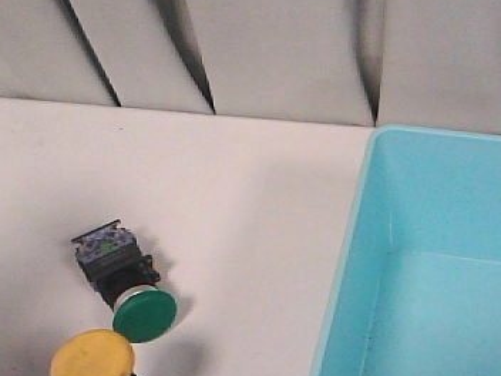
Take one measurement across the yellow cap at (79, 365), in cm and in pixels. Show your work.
Real span ≈ 3.8 cm
Edges: (50, 372), (132, 354)
Span in the image = √((132 − 50)² + (372 − 354)²) = 84 px
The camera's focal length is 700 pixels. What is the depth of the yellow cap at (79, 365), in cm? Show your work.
Distance = focal length × real span ÷ span in the image = 700 × 3.8 ÷ 84 = 31.7 cm
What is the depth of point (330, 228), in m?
0.485
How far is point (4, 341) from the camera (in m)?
0.436
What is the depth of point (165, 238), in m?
0.483
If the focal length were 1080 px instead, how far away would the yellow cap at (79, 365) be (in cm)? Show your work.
Distance = focal length × real span ÷ span in the image = 1080 × 3.8 ÷ 84 = 48.9 cm
